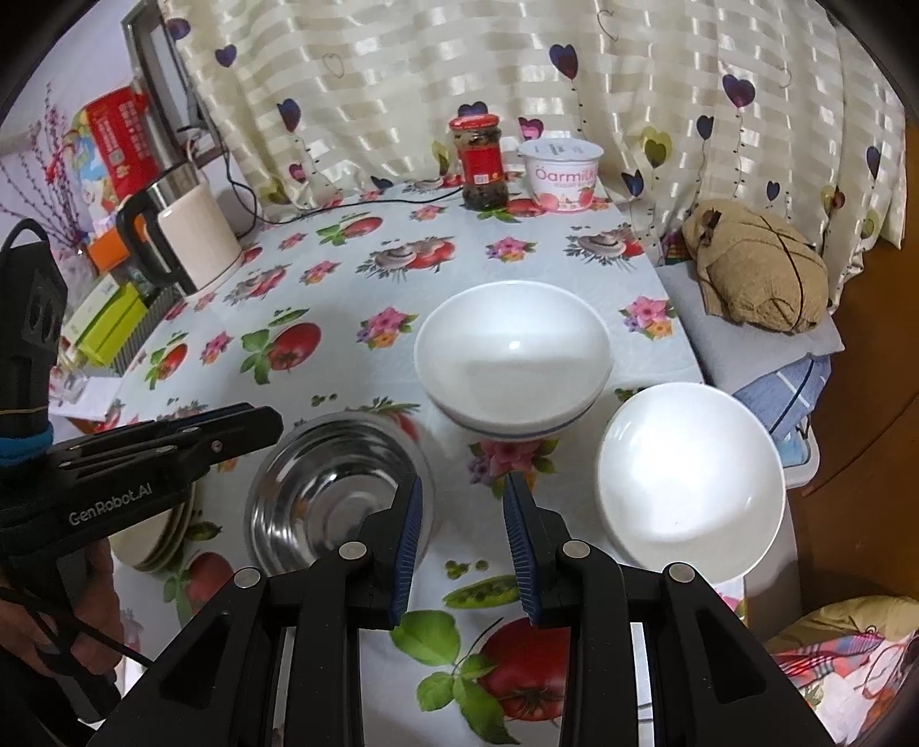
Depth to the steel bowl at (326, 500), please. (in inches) About 9.0 in
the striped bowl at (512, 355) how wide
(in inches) About 4.3 in
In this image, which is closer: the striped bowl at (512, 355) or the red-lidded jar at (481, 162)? The striped bowl
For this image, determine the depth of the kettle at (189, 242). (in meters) About 0.411 m
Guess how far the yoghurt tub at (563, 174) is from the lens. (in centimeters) About 36.6 cm
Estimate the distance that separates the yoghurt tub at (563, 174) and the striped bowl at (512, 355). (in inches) About 11.6 in
